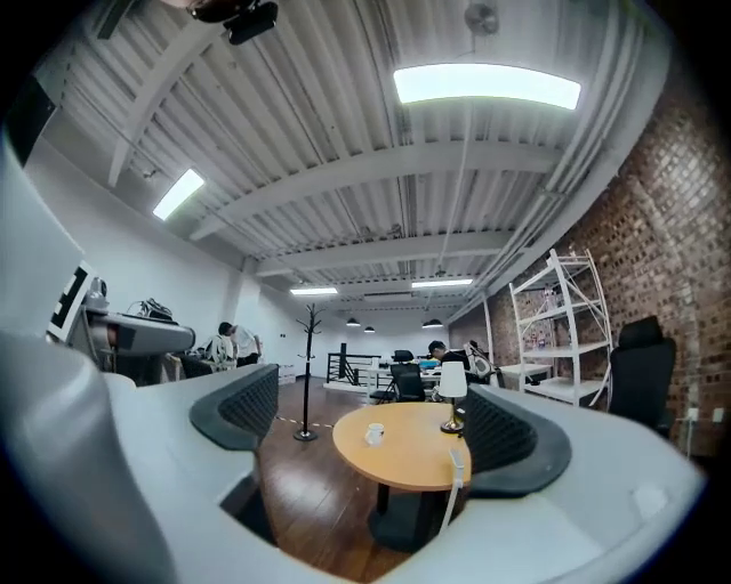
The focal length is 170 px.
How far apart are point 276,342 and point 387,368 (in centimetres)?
311.3

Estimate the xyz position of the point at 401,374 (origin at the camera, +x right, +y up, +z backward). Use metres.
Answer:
(0.465, -1.212, -2.187)

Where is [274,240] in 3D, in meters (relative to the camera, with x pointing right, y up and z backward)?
(-1.714, 0.856, -2.913)

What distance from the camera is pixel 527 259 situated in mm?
2300

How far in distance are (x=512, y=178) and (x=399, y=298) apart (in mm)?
3840

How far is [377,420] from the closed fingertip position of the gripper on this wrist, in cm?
112.0

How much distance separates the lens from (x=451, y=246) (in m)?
2.545

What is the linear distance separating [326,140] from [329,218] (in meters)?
1.157

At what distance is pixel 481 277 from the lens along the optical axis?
3.252m

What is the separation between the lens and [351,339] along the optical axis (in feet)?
17.706

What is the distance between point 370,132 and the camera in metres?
1.271

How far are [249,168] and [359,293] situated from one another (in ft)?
13.058

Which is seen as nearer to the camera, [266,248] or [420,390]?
[420,390]

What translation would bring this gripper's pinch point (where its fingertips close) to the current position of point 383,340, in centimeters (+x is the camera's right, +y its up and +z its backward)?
(49.4, -162.8, -508.4)

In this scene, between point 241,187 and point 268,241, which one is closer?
point 241,187

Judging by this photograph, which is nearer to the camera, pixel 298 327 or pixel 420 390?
pixel 420 390

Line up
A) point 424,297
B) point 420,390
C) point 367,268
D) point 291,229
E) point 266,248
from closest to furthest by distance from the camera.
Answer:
point 420,390, point 291,229, point 266,248, point 367,268, point 424,297

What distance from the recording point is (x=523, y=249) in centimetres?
222.9

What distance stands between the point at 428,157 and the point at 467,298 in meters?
4.689

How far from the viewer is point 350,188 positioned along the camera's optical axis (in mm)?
1911

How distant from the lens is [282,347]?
14.844ft

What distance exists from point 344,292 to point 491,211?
13.553ft

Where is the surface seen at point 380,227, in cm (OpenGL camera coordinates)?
(21.1, 92.5, -262.3)

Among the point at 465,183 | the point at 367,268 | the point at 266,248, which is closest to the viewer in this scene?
the point at 465,183

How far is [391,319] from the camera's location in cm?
531.4

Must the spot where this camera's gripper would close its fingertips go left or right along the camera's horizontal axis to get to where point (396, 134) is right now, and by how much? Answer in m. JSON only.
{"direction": "right", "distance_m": 0.275}

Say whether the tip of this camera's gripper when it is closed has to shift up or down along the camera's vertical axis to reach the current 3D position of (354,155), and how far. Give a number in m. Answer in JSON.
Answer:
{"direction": "up", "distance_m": 1.377}
